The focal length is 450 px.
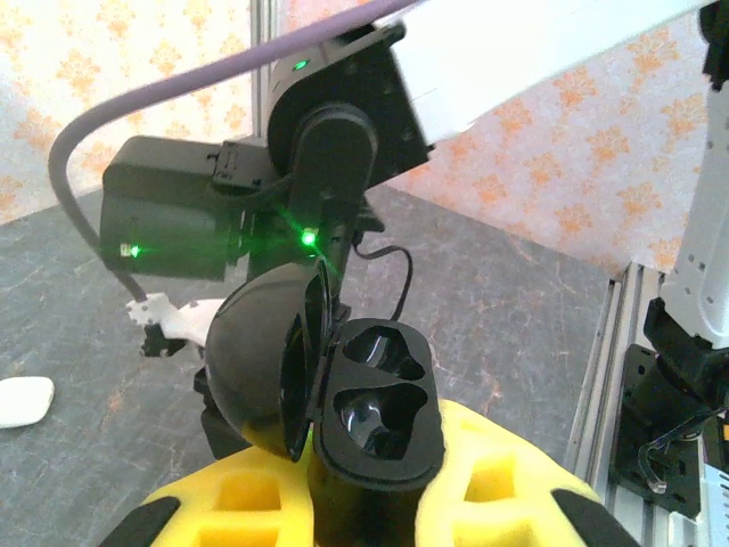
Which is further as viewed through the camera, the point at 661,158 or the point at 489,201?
the point at 489,201

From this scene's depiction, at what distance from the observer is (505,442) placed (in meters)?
0.072

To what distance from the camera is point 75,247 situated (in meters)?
0.553

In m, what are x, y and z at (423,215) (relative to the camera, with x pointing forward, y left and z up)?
(0.726, -0.104, 0.095)

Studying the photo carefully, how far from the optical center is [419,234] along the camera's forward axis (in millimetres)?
682

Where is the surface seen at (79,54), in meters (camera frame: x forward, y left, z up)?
(0.585, 0.369, 0.291)

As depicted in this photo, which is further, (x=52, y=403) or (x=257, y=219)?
(x=52, y=403)

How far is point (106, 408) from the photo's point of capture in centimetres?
38.5

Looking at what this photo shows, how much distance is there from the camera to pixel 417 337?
0.315 feet

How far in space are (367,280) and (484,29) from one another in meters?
0.411

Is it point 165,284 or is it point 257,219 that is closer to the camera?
point 257,219

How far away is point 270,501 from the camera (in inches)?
2.67

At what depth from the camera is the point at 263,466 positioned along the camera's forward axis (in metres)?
0.070

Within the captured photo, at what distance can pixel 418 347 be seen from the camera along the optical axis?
0.093m

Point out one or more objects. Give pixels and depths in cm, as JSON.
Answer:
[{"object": "black charging case", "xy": [376, 399], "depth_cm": 7.9}]

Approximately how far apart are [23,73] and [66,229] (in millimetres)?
192

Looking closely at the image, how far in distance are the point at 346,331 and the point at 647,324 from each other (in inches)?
16.32

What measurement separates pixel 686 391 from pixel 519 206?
0.415m
